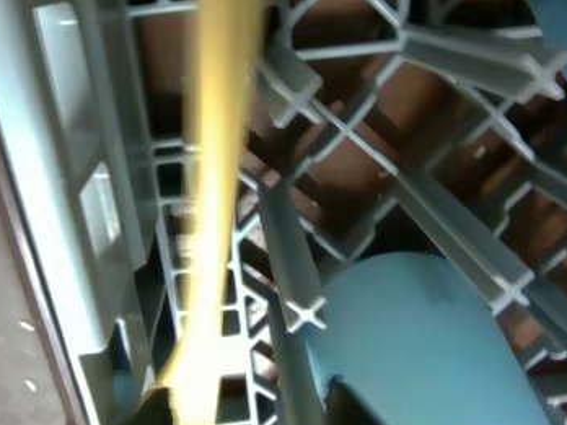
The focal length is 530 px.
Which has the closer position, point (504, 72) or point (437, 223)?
point (504, 72)

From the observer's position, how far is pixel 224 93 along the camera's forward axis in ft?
0.545

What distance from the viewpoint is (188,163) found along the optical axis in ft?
0.643

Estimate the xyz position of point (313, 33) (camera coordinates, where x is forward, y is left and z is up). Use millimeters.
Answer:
(190, -10, 63)

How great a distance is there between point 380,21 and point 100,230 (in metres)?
0.123

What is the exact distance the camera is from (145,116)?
18.8cm

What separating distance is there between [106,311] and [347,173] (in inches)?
4.72

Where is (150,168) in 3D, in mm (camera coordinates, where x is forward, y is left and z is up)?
(189, 48, 16)

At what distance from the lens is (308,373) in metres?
0.183

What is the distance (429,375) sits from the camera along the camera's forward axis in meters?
0.157

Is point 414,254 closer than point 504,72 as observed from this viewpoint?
No

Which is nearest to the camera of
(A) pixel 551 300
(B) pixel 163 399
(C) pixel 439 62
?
(B) pixel 163 399

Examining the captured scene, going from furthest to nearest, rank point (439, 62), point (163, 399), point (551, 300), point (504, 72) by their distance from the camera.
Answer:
point (551, 300)
point (439, 62)
point (504, 72)
point (163, 399)

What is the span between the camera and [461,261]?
0.158 m

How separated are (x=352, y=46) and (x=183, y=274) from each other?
110 millimetres

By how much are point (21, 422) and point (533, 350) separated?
250 mm

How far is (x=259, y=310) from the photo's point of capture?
0.227 m

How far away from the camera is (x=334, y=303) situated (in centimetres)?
19.7

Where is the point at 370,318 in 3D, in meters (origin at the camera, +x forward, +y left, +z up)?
(0.182, -0.029, -0.036)

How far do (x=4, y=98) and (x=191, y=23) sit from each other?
9.8 centimetres

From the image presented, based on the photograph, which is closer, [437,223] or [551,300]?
[437,223]

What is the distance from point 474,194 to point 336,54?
8.9 cm

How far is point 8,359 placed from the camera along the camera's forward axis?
231 millimetres
